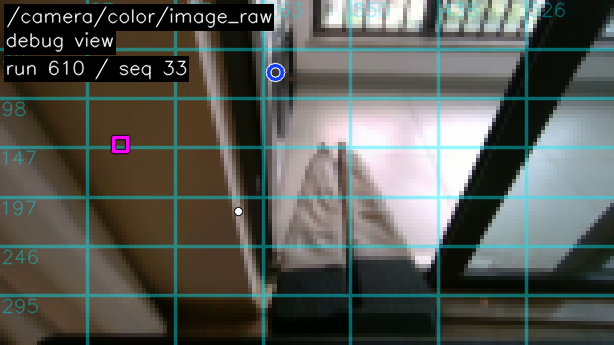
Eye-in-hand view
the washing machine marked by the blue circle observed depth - 917 millimeters
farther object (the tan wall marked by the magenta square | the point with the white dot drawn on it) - the point with the white dot drawn on it
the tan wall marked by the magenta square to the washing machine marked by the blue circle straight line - 539 millimeters
